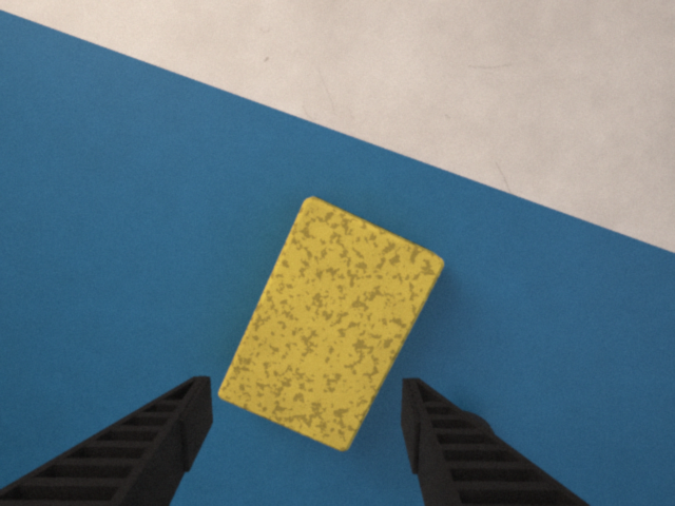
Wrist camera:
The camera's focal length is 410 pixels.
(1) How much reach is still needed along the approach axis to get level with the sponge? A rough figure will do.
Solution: Close to 7 centimeters.
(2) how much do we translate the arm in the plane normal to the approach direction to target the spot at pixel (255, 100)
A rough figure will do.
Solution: About 3 centimeters to the left and 11 centimeters up.
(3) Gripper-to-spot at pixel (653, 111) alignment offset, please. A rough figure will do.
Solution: Slide 17 centimeters to the right and 10 centimeters up.
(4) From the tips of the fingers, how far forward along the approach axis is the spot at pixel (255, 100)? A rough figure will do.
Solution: About 10 centimeters.
